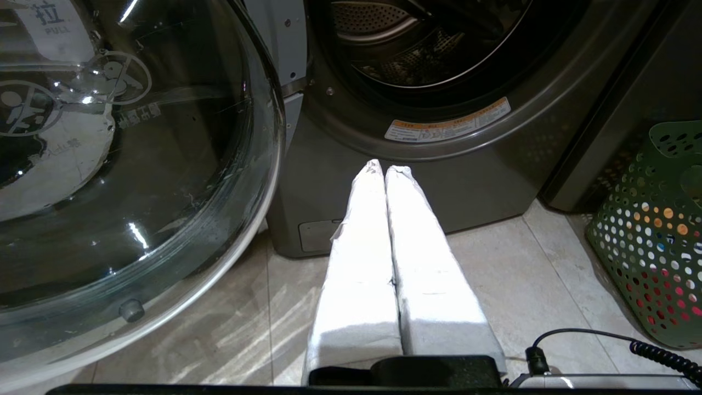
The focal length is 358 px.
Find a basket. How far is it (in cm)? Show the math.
Pixel: (653, 237)
Endpoints: (643, 143), (643, 329)
Apparent size = 329 - 143 = 186 px
Actual size ≈ 38.5 cm
Depth = focal length × actual size / apparent size = 358 × 38.5 / 186 = 74.1 cm
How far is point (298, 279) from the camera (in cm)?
82.0
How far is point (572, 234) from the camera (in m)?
0.907
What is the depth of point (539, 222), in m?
0.933
